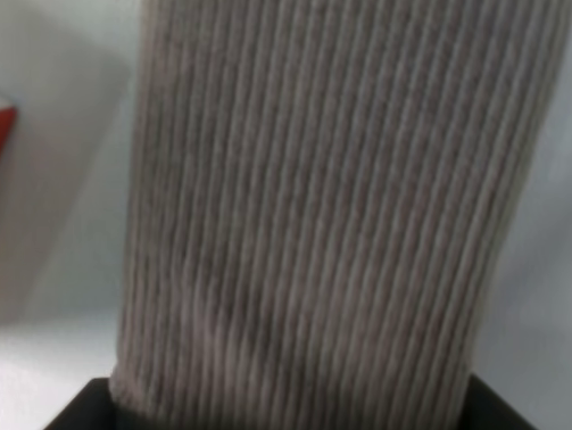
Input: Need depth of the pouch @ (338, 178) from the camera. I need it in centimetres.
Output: Approximately 10.2 centimetres.
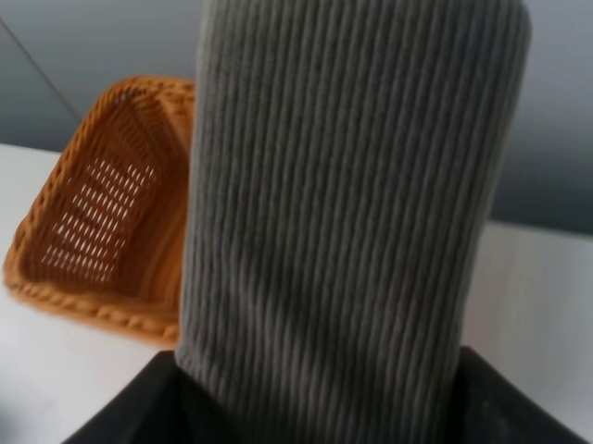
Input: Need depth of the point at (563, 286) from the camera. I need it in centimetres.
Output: Approximately 41.9 centimetres.
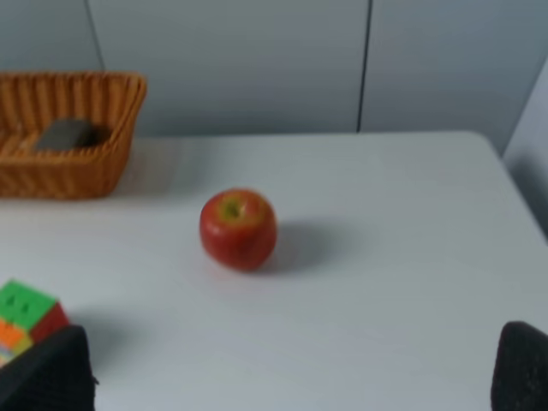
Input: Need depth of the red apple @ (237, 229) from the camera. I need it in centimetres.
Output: Approximately 48.5 centimetres.
